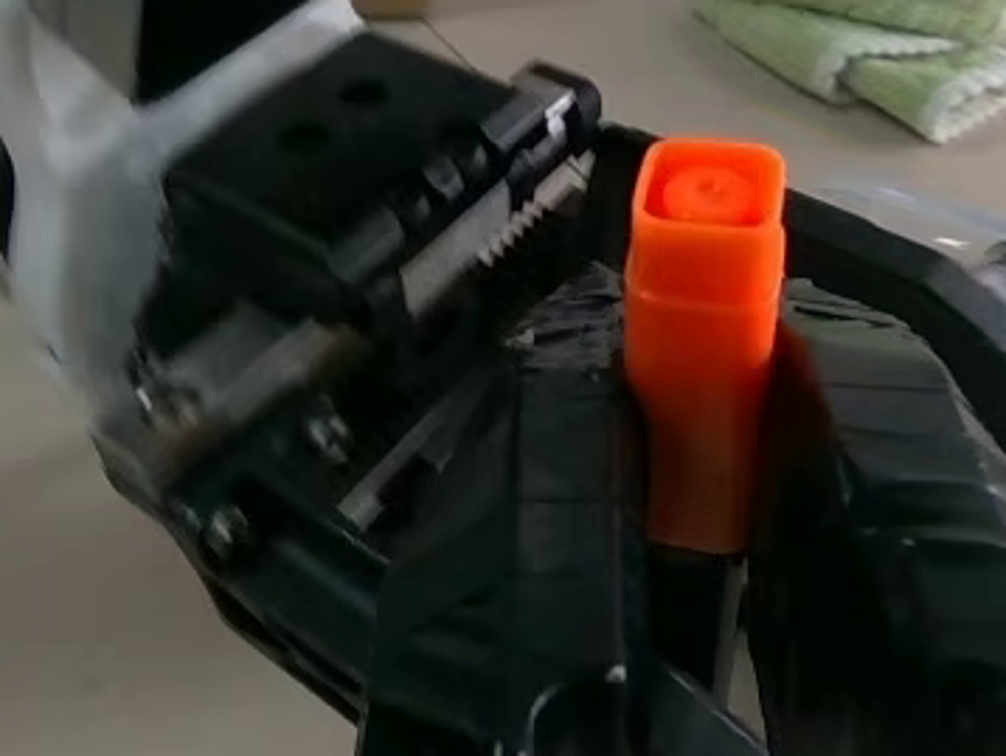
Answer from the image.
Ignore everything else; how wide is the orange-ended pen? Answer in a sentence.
Measured across, the orange-ended pen comes to 0.4 inches.

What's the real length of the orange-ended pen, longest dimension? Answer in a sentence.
Taking its longest dimension, the orange-ended pen measures about 1.2 inches.

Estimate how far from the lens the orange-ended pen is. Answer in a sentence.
From the look of it, the orange-ended pen is 3.1 inches from the camera.

